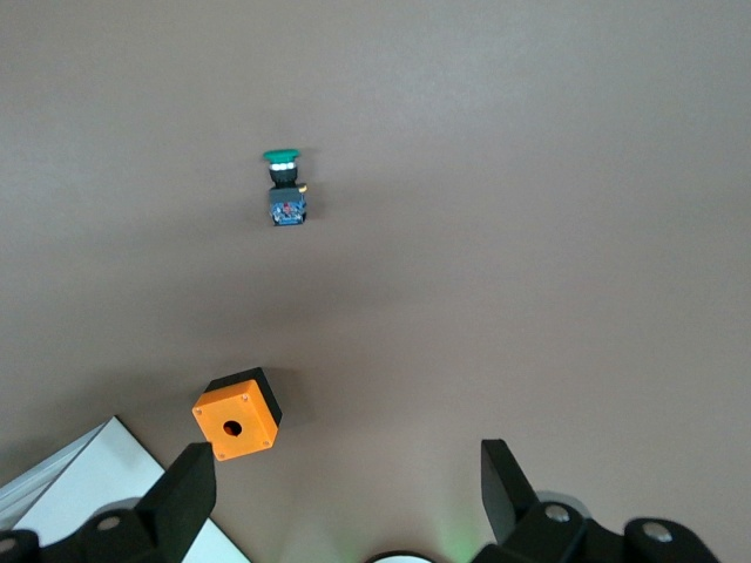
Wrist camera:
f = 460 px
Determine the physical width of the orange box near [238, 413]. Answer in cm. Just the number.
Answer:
9.1
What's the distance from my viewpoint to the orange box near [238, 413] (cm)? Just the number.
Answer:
52.3
